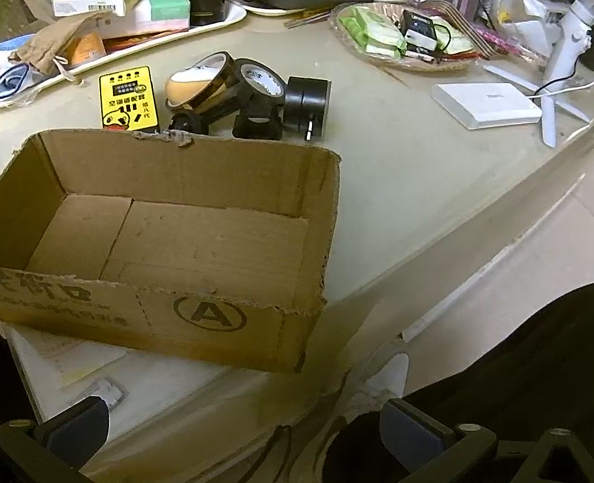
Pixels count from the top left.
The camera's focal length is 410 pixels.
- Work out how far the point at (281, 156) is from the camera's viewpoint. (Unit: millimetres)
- Approximately 290 millimetres.
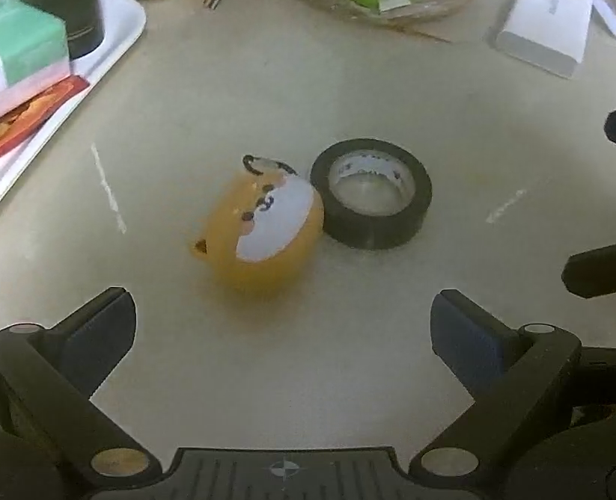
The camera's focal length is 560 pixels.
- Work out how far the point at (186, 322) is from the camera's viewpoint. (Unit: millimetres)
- Approximately 284 millimetres.
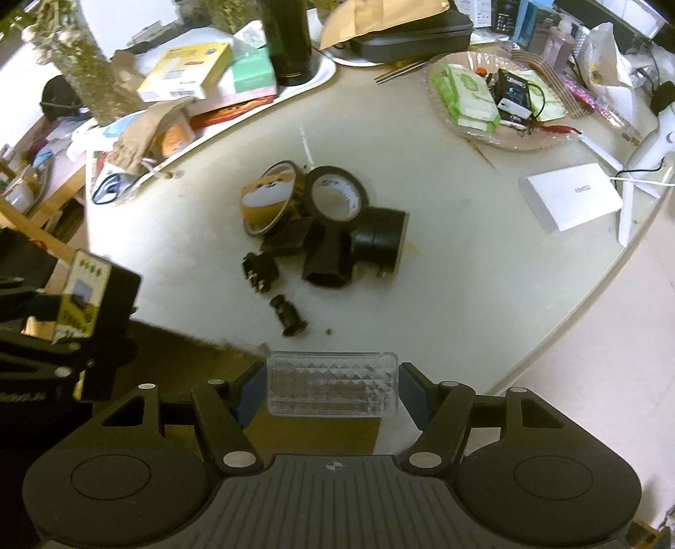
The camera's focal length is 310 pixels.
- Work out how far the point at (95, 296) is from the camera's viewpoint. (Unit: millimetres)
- Approximately 143 millimetres.
